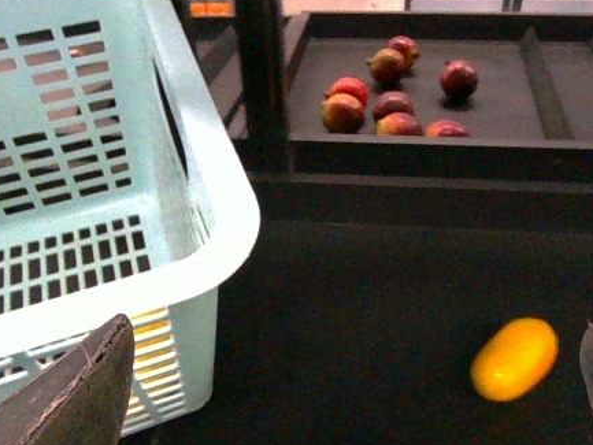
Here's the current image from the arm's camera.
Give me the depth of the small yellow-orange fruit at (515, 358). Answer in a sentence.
The distance between the lens and the small yellow-orange fruit at (515, 358) is 53.3 cm.
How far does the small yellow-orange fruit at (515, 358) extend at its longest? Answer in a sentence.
The actual length of the small yellow-orange fruit at (515, 358) is close to 10.7 cm.
